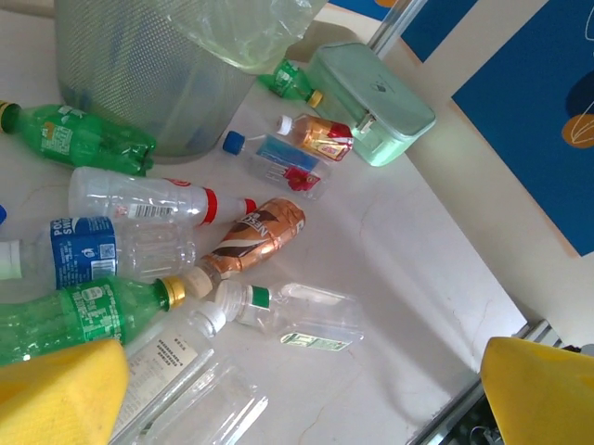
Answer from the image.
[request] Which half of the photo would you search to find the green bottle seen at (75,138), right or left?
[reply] Left.
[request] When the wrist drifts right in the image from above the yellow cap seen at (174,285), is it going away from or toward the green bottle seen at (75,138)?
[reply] Away from.
